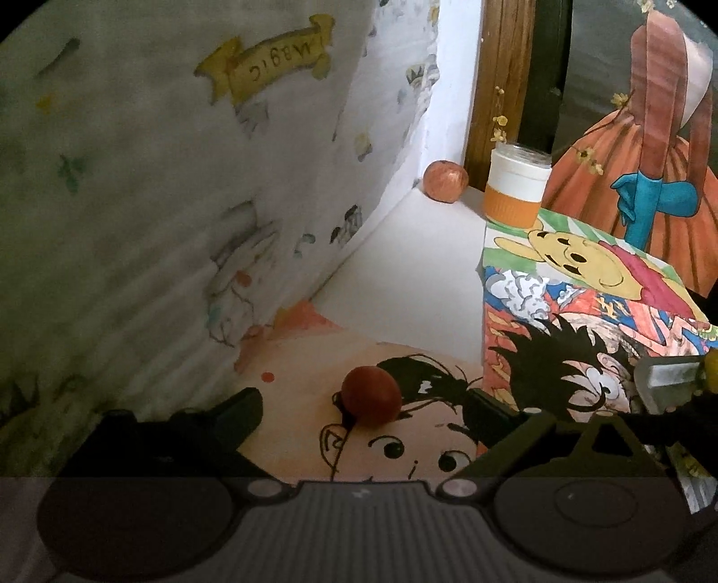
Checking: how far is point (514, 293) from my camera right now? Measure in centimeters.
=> roughly 27.6 cm
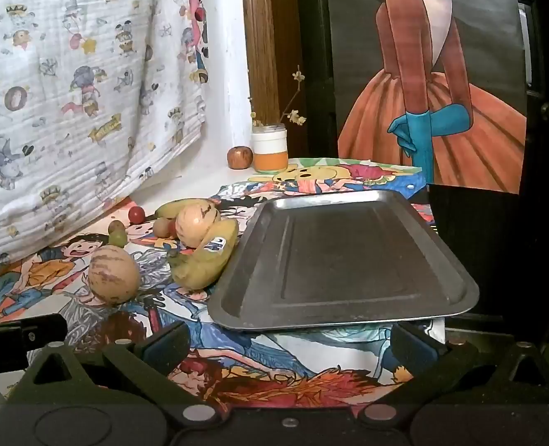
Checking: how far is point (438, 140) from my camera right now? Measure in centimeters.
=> roughly 80.8 cm
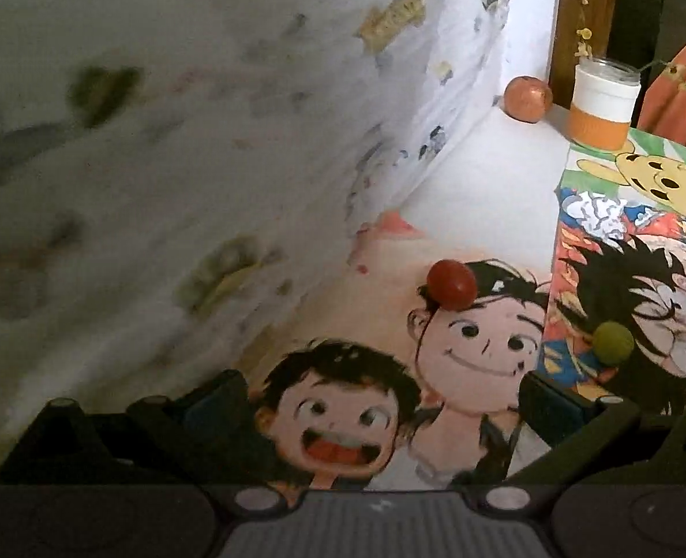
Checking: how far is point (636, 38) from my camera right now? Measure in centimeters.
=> roughly 53.9 cm
